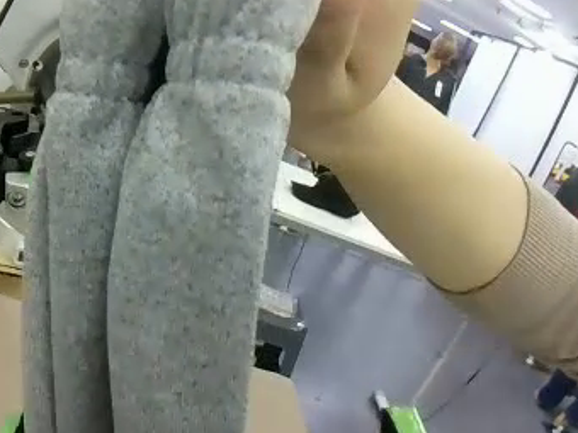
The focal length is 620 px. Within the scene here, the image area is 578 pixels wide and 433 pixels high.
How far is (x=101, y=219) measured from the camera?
10.6 cm

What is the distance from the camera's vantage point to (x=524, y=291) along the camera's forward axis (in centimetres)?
35.9

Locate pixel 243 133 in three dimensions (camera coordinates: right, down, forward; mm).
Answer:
(-7, -13, 98)

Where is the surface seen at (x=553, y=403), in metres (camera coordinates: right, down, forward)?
(1.530, 1.032, 3.209)

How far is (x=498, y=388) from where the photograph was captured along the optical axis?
328.6 centimetres

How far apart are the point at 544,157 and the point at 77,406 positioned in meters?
5.351

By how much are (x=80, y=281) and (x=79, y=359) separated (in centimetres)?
1.5

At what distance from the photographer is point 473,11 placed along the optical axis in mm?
6444

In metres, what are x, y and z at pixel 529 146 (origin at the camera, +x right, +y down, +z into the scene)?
(2.089, -0.618, 5.087)

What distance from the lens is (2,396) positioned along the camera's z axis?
26.07 inches

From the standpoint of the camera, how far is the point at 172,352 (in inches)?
3.95

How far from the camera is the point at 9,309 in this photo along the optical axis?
0.817 m

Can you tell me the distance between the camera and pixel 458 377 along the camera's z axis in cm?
318.5

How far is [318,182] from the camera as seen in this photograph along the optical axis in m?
1.987
